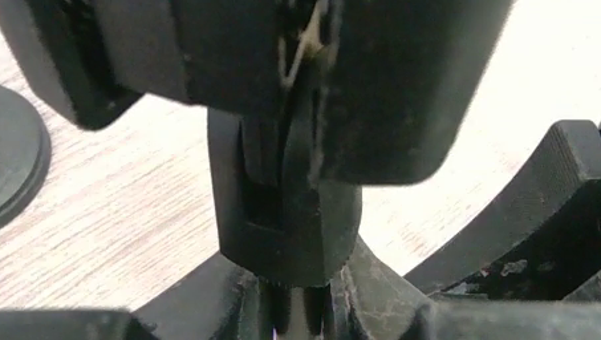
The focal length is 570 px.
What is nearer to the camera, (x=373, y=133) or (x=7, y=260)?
(x=373, y=133)

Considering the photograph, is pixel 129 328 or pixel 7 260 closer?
pixel 129 328

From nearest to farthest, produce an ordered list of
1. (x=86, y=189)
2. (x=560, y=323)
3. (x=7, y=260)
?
(x=560, y=323) < (x=7, y=260) < (x=86, y=189)

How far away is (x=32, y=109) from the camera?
371 mm

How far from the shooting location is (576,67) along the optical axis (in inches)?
17.92

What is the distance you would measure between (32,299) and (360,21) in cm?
33.5

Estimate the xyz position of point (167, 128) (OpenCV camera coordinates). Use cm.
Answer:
(-9.0, -2.9, 39.0)

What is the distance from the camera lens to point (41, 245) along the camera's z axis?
342 millimetres

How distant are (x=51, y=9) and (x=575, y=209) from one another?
0.132m

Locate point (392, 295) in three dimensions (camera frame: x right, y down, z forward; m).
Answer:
(0.014, 0.019, 0.088)

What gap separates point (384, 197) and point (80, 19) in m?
0.340

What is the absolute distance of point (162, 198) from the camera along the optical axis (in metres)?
0.364

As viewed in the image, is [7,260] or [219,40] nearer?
[219,40]

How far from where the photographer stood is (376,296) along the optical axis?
3.48 inches

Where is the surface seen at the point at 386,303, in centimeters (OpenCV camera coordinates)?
(1.3, 2.0, 8.5)

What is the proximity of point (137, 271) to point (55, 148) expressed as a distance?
0.341 feet

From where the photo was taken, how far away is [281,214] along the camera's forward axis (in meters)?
0.080

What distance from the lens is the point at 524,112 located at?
0.427m

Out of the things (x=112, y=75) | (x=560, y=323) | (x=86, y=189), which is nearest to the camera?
(x=560, y=323)

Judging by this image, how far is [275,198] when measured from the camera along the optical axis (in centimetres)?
7.9

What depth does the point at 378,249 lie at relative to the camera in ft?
1.185
